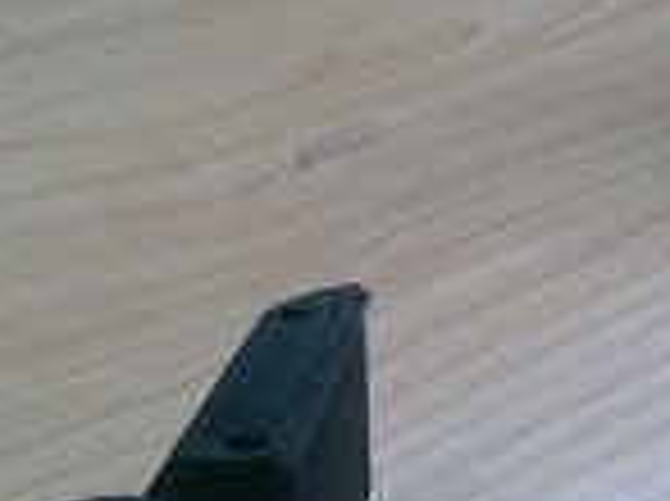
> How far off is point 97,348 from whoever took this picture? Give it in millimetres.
Maybe 192 millimeters.
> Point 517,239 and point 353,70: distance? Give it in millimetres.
About 81 millimeters, straight-line.
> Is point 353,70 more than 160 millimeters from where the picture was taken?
Yep
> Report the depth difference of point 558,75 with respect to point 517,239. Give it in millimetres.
53 millimeters farther.
